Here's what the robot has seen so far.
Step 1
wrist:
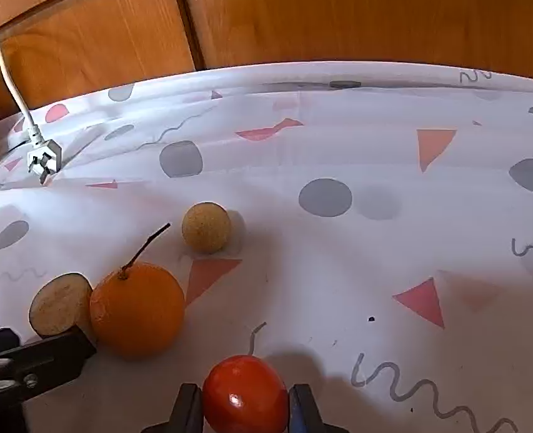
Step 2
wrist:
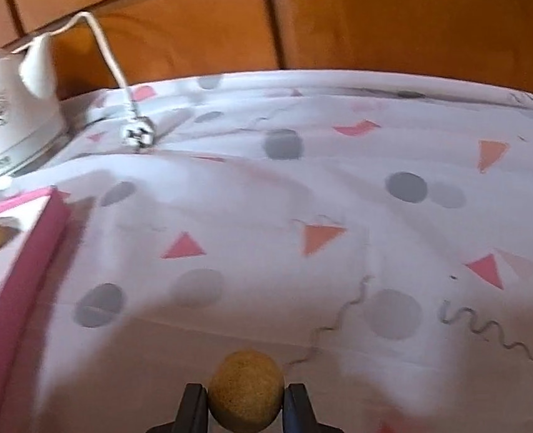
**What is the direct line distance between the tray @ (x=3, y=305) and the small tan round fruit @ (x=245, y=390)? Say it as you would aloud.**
One hundred fifty-four millimetres

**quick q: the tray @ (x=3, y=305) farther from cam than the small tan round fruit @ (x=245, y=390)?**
Yes

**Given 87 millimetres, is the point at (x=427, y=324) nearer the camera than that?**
No

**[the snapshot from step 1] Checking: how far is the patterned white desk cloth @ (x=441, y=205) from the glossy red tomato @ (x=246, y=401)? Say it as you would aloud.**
One hundred fifty-seven millimetres

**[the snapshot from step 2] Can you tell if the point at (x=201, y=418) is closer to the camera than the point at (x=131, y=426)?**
Yes

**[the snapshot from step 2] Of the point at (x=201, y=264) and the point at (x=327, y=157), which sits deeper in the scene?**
The point at (x=327, y=157)

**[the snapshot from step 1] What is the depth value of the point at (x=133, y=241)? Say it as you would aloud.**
Two hundred ten millimetres

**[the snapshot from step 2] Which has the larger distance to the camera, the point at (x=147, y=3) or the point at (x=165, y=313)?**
The point at (x=147, y=3)

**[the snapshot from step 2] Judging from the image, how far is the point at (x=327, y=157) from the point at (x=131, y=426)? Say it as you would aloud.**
Two hundred twenty-eight millimetres

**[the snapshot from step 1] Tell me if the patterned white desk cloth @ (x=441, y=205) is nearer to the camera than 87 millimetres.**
No

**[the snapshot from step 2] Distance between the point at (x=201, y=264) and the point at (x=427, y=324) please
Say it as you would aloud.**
One hundred twenty-eight millimetres

